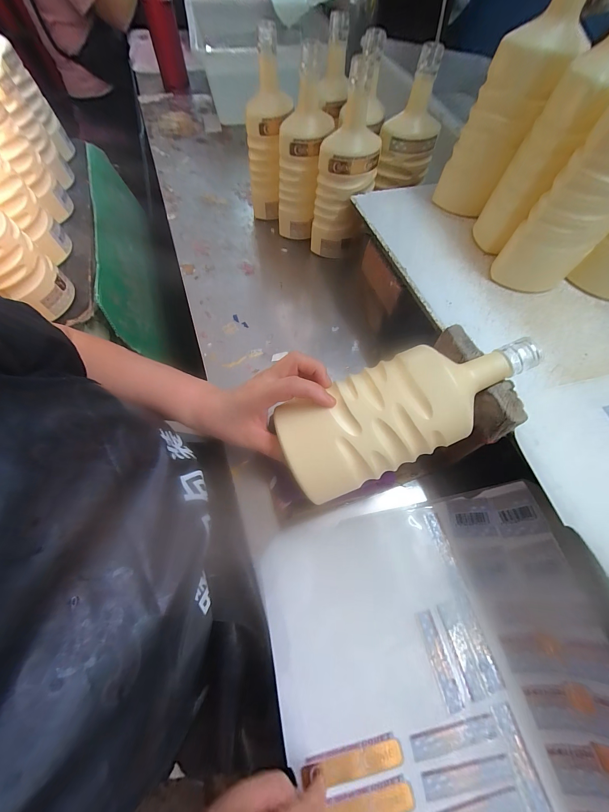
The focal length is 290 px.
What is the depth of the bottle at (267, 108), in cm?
49.4
